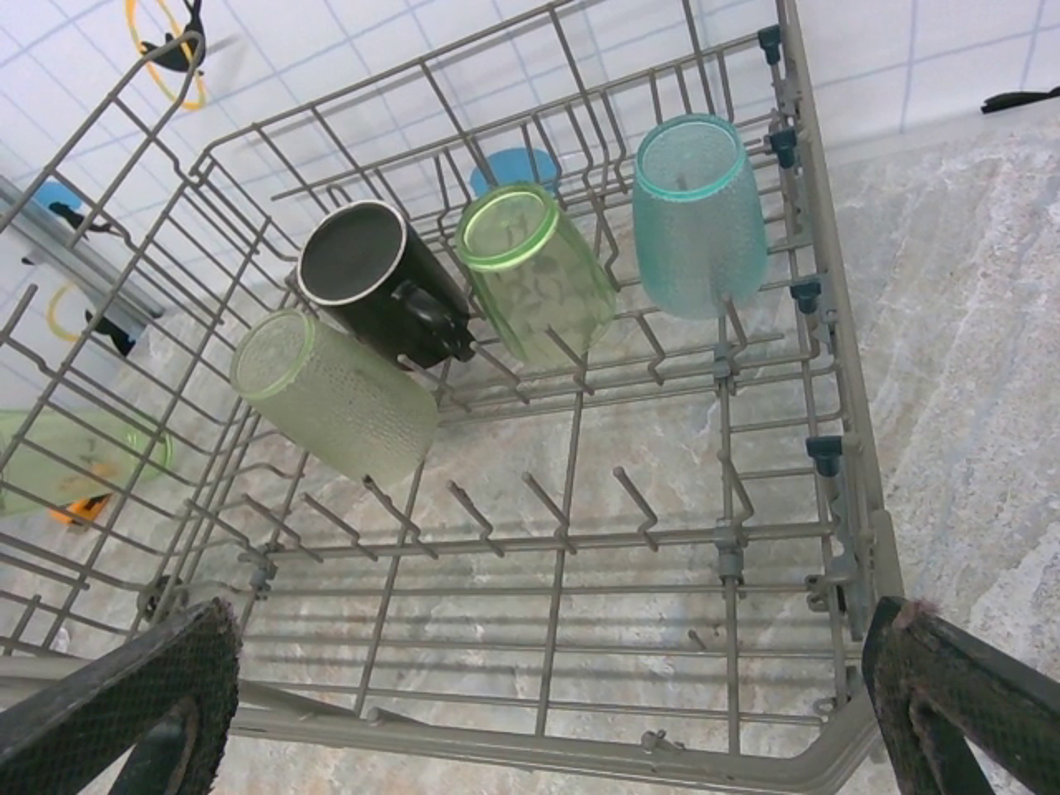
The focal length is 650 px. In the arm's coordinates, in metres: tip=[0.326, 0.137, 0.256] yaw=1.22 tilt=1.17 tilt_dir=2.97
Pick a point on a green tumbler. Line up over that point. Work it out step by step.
Green tumbler: pixel (534, 275)
Going straight down, the gripper lands at: (703, 754)
Error right in the picture ≈ -0.063 m
Error up in the picture ≈ 0.252 m
Picture right, in the arm's axes = (cos(yaw), sin(yaw)) = (cos(1.22), sin(1.22)) = (0.344, 0.939)
Picture up, in the arm's axes = (-sin(yaw), cos(yaw)) = (-0.939, 0.344)
Move = error right × picture right + error up × picture up = -0.063 × (0.344, 0.939) + 0.252 × (-0.939, 0.344) = (-0.258, 0.028) m
Target = tip + move = (0.326, 0.137) + (-0.258, 0.028) = (0.068, 0.165) m
Distance to move = √((-0.258)² + 0.028²) = 0.260 m
Already lined up (within 0.02 m)? 0.260 ≥ 0.02, so no
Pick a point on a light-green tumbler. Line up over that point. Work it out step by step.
Light-green tumbler: pixel (332, 396)
Going straight down, the gripper lands at: (703, 754)
Error right in the picture ≈ -0.182 m
Error up in the picture ≈ 0.195 m
Picture right, in the arm's axes = (cos(yaw), sin(yaw)) = (cos(1.22), sin(1.22)) = (0.344, 0.939)
Picture up, in the arm's axes = (-sin(yaw), cos(yaw)) = (-0.939, 0.344)
Move = error right × picture right + error up × picture up = -0.182 × (0.344, 0.939) + 0.195 × (-0.939, 0.344) = (-0.246, -0.104) m
Target = tip + move = (0.326, 0.137) + (-0.246, -0.104) = (0.080, 0.033) m
Distance to move = √((-0.246)² + (-0.104)²) = 0.267 m
Already lined up (within 0.02 m)? 0.267 ≥ 0.02, so no
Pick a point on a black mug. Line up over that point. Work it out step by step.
Black mug: pixel (375, 280)
Going straight down, the gripper lands at: (703, 754)
Error right in the picture ≈ -0.162 m
Error up in the picture ≈ 0.273 m
Picture right, in the arm's axes = (cos(yaw), sin(yaw)) = (cos(1.22), sin(1.22)) = (0.344, 0.939)
Picture up, in the arm's axes = (-sin(yaw), cos(yaw)) = (-0.939, 0.344)
Move = error right × picture right + error up × picture up = -0.162 × (0.344, 0.939) + 0.273 × (-0.939, 0.344) = (-0.312, -0.058) m
Target = tip + move = (0.326, 0.137) + (-0.312, -0.058) = (0.014, 0.079) m
Distance to move = √((-0.312)² + (-0.058)²) = 0.317 m
Already lined up (within 0.02 m)? 0.317 ≥ 0.02, so no
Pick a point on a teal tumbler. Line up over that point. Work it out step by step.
Teal tumbler: pixel (699, 216)
Going straight down, the gripper lands at: (703, 754)
Error right in the picture ≈ 0.031 m
Error up in the picture ≈ 0.238 m
Picture right, in the arm's axes = (cos(yaw), sin(yaw)) = (cos(1.22), sin(1.22)) = (0.344, 0.939)
Picture up, in the arm's axes = (-sin(yaw), cos(yaw)) = (-0.939, 0.344)
Move = error right × picture right + error up × picture up = 0.031 × (0.344, 0.939) + 0.238 × (-0.939, 0.344) = (-0.213, 0.111) m
Target = tip + move = (0.326, 0.137) + (-0.213, 0.111) = (0.113, 0.248) m
Distance to move = √((-0.213)² + 0.111²) = 0.240 m
Already lined up (within 0.02 m)? 0.240 ≥ 0.02, so no
